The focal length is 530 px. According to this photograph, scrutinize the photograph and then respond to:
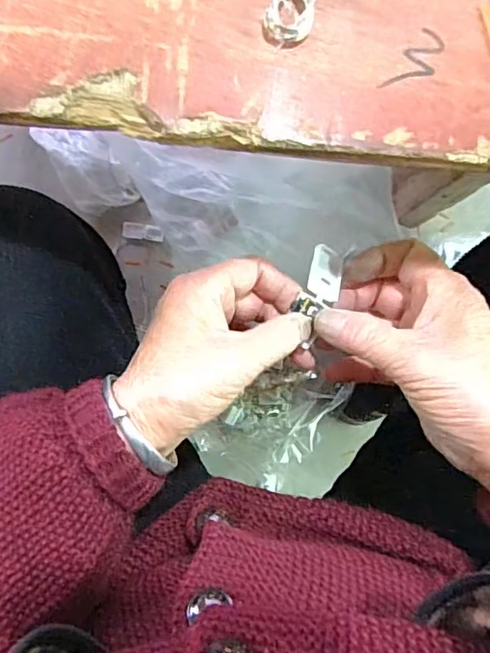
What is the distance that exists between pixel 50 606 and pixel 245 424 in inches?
19.04

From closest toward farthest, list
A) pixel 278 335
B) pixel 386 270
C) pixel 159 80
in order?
pixel 159 80, pixel 278 335, pixel 386 270

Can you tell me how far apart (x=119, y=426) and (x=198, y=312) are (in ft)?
0.217

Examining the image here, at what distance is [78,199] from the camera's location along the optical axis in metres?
0.716

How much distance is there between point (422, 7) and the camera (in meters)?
0.228

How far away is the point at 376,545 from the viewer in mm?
278

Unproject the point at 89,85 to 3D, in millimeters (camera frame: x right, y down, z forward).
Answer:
(-61, -93, 211)

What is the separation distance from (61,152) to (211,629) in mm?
663

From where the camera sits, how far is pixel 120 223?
2.416 ft

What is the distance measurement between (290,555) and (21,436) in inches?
5.53

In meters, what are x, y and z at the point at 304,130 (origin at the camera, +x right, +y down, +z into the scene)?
(0.023, -0.076, 0.220)

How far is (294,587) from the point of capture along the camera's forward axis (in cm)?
23.9

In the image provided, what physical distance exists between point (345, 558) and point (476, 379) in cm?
10.7

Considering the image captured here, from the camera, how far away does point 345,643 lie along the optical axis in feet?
0.581

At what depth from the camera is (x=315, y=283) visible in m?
0.295

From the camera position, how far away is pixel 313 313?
0.292 metres

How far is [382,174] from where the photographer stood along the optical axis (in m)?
0.522

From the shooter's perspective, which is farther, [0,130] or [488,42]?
[0,130]

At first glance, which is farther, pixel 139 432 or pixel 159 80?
pixel 139 432

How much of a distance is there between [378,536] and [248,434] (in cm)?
41.6

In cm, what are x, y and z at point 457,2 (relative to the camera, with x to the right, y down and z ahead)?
(8.3, -12.7, 23.1)

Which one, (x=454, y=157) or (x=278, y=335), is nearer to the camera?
(x=454, y=157)

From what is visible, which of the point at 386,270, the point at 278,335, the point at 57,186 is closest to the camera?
the point at 278,335
